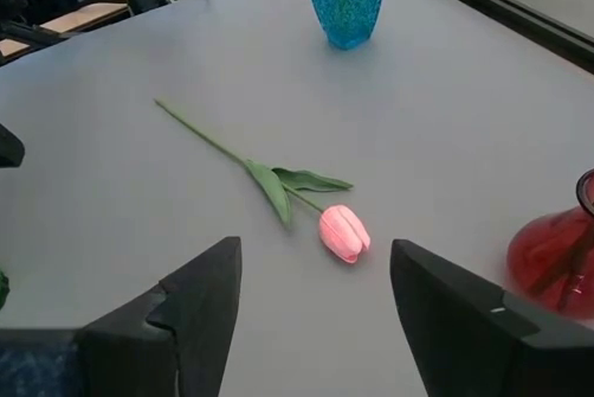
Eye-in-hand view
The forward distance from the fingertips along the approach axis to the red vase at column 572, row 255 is 10 cm.
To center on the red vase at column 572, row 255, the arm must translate right.
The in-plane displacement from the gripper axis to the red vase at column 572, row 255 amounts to 16 cm right and 6 cm down.
